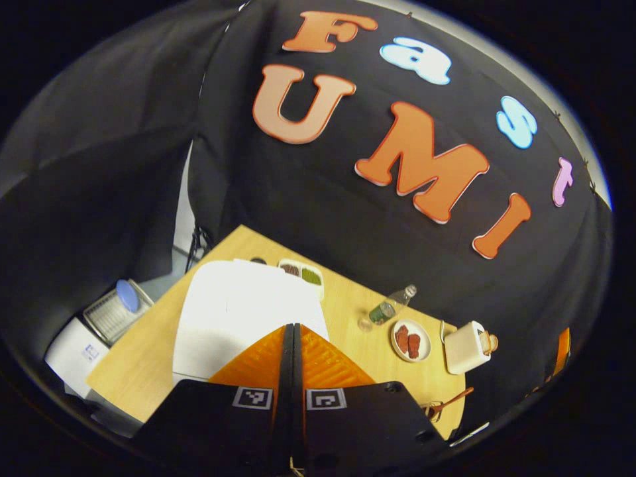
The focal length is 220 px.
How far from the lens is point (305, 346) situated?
4.27 inches

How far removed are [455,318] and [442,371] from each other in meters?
0.266

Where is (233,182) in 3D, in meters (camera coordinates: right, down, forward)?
(-0.353, -0.273, 0.820)

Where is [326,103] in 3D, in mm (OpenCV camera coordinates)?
(40, -478, 539)

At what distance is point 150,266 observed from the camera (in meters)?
0.929

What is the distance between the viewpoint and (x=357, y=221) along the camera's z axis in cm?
70.8

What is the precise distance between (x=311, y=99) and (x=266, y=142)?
23.7cm

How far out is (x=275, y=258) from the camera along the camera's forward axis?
2.414ft

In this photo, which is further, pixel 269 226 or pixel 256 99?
pixel 269 226

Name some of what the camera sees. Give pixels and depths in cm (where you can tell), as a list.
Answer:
- wooden table (147, 352): 27.7 cm
- closed white rectangular rice cooker (240, 311)

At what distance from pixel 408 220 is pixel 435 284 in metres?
0.311

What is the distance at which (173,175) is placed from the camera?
736mm

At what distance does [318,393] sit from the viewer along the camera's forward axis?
0.062 m

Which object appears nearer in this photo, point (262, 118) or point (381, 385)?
point (381, 385)

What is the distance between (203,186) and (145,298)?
0.804 metres

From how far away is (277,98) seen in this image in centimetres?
57.0

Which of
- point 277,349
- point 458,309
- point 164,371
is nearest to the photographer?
point 277,349

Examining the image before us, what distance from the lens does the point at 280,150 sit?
2.183 feet
